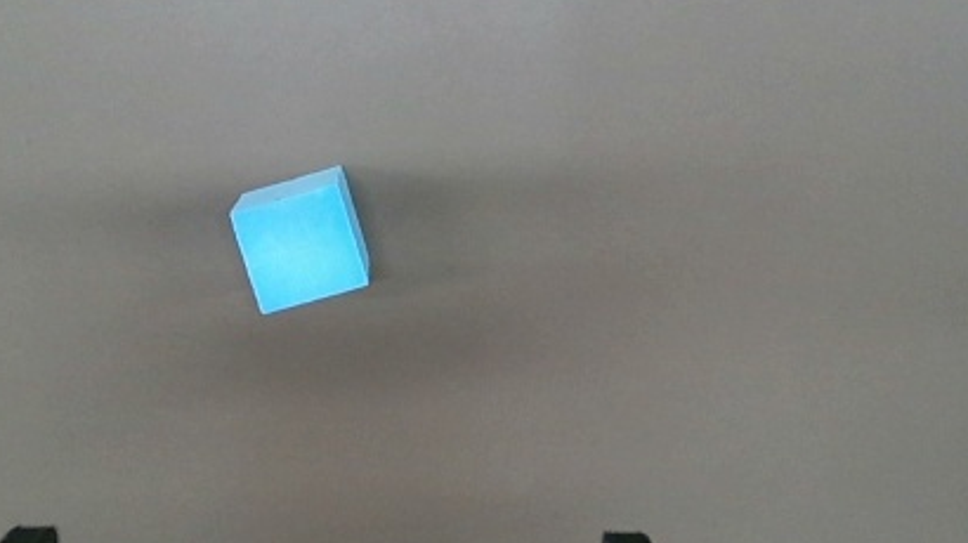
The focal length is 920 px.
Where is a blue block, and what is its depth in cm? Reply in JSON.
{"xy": [298, 230], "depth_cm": 49.1}
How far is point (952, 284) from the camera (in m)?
0.571
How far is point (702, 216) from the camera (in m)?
0.558
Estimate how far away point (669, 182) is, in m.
0.554
